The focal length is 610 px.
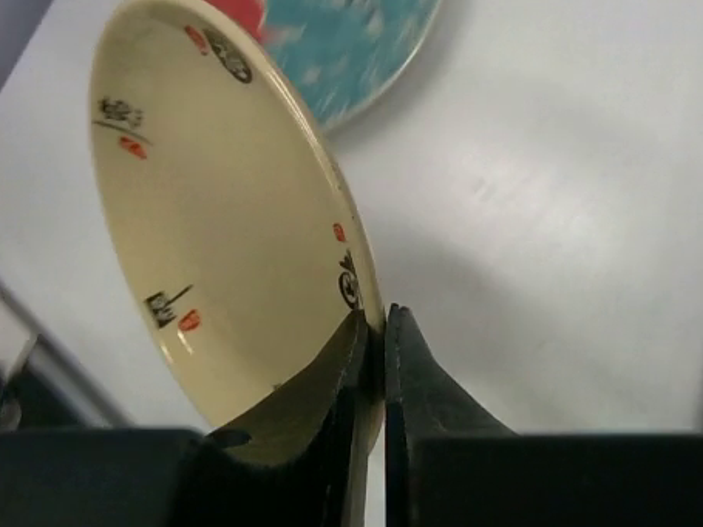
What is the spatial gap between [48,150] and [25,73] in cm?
6.7

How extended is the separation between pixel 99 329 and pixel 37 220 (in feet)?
0.317

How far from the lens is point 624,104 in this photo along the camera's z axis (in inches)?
11.28

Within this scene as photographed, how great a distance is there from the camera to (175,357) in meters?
0.237

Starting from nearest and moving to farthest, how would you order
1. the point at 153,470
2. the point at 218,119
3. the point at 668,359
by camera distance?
the point at 153,470 < the point at 218,119 < the point at 668,359

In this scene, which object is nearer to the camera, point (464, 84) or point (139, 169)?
point (139, 169)

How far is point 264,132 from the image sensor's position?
17.2 centimetres

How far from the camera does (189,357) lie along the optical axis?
0.774 feet

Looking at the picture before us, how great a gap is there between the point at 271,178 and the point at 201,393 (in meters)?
0.095

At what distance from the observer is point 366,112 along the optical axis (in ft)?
1.126

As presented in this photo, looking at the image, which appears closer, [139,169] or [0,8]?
[139,169]

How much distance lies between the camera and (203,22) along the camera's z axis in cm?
15.4

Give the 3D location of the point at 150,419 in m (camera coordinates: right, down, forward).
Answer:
(-0.121, 0.095, 0.384)

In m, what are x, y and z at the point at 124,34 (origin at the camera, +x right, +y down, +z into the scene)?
(-0.065, -0.066, 0.180)

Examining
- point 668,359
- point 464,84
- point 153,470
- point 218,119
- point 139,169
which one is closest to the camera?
point 153,470

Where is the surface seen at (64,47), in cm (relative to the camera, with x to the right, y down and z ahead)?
(-20.3, -15.4, 44.4)

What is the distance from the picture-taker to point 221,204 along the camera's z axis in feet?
0.668

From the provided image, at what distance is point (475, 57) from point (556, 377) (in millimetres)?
172

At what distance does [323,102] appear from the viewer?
0.339 meters

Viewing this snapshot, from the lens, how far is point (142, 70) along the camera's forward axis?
190 mm

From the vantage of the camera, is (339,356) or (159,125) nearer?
(339,356)

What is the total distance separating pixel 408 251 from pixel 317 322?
148 mm

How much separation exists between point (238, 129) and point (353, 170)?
16.8cm
